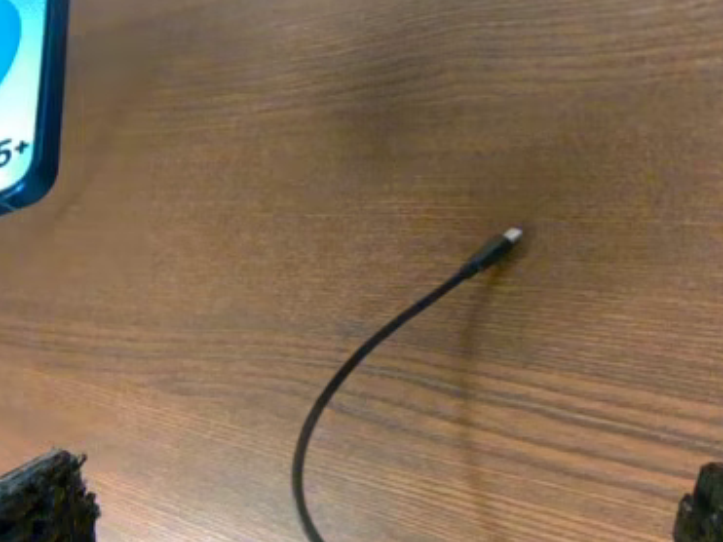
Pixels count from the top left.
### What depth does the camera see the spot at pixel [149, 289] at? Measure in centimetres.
40.8

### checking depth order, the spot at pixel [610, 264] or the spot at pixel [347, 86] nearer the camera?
spot at pixel [610, 264]

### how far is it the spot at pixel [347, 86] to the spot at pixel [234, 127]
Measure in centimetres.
8.7

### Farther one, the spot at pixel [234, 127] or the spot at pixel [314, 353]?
spot at pixel [234, 127]

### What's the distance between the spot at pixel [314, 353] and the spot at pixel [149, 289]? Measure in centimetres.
14.4

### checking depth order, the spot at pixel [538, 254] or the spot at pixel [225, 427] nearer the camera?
spot at pixel [538, 254]

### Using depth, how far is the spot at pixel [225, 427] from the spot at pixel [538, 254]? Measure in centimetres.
18.9

